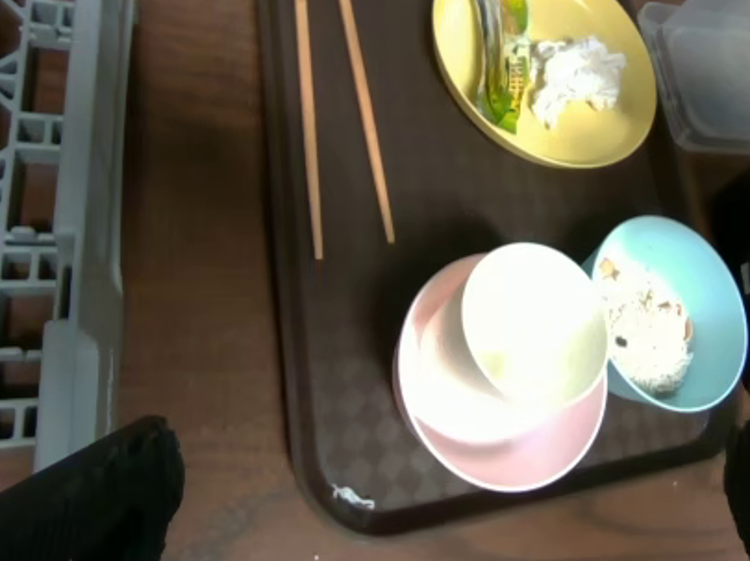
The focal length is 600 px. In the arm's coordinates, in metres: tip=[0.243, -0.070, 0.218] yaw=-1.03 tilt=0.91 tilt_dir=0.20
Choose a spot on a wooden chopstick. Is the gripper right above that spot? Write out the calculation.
Wooden chopstick: at (373, 154)
Going straight down, the gripper lands at: (255, 471)
Offset right in the picture ≈ 0.044 m
Offset up in the picture ≈ 0.180 m
Picture right, in the arm's axes = (cos(yaw), sin(yaw)) = (cos(-1.03), sin(-1.03)) = (0.515, -0.857)
Picture up, in the arm's axes = (-sin(yaw), cos(yaw)) = (0.857, 0.515)
Move = offset right * picture right + offset up * picture up = 0.044 * (0.515, -0.857) + 0.180 * (0.857, 0.515) = (0.177, 0.055) m
Goal = tip + move = (0.243, -0.070) + (0.177, 0.055) = (0.420, -0.015) m
Length of the move = sqrt(0.177^2 + 0.055^2) = 0.185 m
Lined up (within 0.02 m)? 0.185 >= 0.02, so no
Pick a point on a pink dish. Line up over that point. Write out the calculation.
Pink dish: at (515, 463)
Going straight down, the gripper lands at: (255, 471)
Offset right in the picture ≈ 0.124 m
Offset up in the picture ≈ 0.006 m
Picture right, in the arm's axes = (cos(yaw), sin(yaw)) = (cos(-1.03), sin(-1.03)) = (0.515, -0.857)
Picture up, in the arm's axes = (-sin(yaw), cos(yaw)) = (0.857, 0.515)
Move = offset right * picture right + offset up * picture up = 0.124 * (0.515, -0.857) + 0.006 * (0.857, 0.515) = (0.069, -0.103) m
Goal = tip + move = (0.243, -0.070) + (0.069, -0.103) = (0.312, -0.173) m
Length of the move = sqrt(0.069^2 + (-0.103)^2) = 0.124 m
Lined up to begin with (within 0.02 m)? 0.124 >= 0.02, so no
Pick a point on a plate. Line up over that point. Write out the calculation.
Plate: at (595, 137)
Going straight down, the gripper lands at: (255, 471)
Offset right in the picture ≈ 0.206 m
Offset up in the picture ≈ 0.231 m
Picture right, in the arm's axes = (cos(yaw), sin(yaw)) = (cos(-1.03), sin(-1.03)) = (0.515, -0.857)
Picture up, in the arm's axes = (-sin(yaw), cos(yaw)) = (0.857, 0.515)
Move = offset right * picture right + offset up * picture up = 0.206 * (0.515, -0.857) + 0.231 * (0.857, 0.515) = (0.304, -0.058) m
Goal = tip + move = (0.243, -0.070) + (0.304, -0.058) = (0.547, -0.128) m
Length of the move = sqrt(0.304^2 + (-0.058)^2) = 0.309 m
Lined up to begin with (within 0.02 m)? 0.309 >= 0.02, so no
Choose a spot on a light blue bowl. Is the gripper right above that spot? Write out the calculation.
Light blue bowl: at (652, 239)
Going straight down, the gripper lands at: (255, 471)
Offset right in the picture ≈ 0.231 m
Offset up in the picture ≈ 0.148 m
Picture right, in the arm's axes = (cos(yaw), sin(yaw)) = (cos(-1.03), sin(-1.03)) = (0.515, -0.857)
Picture up, in the arm's axes = (-sin(yaw), cos(yaw)) = (0.857, 0.515)
Move = offset right * picture right + offset up * picture up = 0.231 * (0.515, -0.857) + 0.148 * (0.857, 0.515) = (0.246, -0.122) m
Goal = tip + move = (0.243, -0.070) + (0.246, -0.122) = (0.489, -0.192) m
Length of the move = sqrt(0.246^2 + (-0.122)^2) = 0.275 m
Lined up (within 0.02 m)? 0.275 >= 0.02, so no
